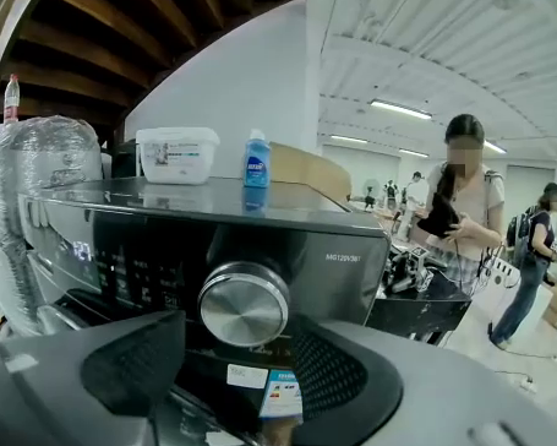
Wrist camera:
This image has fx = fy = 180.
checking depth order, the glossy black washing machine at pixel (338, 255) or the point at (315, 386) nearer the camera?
the point at (315, 386)
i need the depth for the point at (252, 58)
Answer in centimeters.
124.3 cm
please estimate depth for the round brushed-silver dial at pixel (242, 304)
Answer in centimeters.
11.2 cm
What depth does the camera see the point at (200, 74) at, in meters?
1.252 m
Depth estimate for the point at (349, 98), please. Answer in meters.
3.575 m
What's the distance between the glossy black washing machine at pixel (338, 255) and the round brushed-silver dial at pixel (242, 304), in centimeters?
7.1 cm
